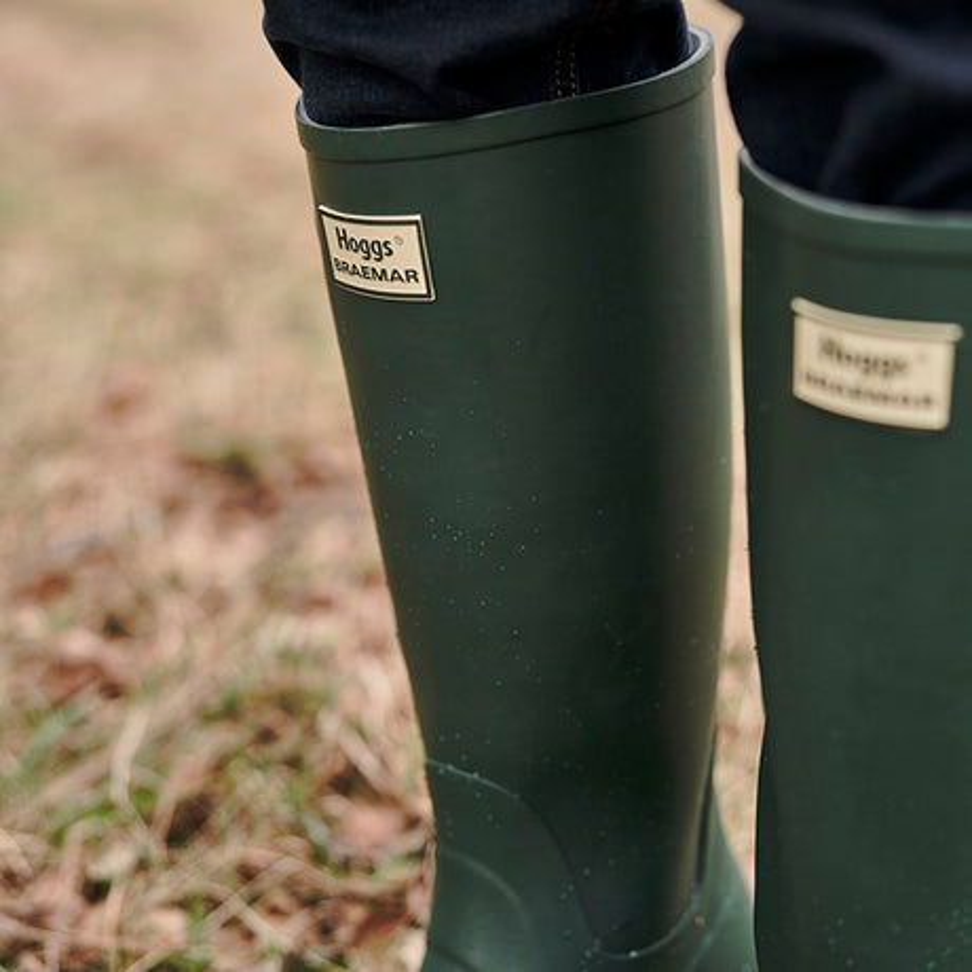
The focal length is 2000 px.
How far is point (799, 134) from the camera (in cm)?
61.1
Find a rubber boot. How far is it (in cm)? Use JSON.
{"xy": [548, 510], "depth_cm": 74.6}
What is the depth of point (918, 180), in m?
0.58
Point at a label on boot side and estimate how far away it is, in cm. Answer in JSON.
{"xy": [873, 366], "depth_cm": 59.1}
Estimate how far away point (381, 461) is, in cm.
76.8
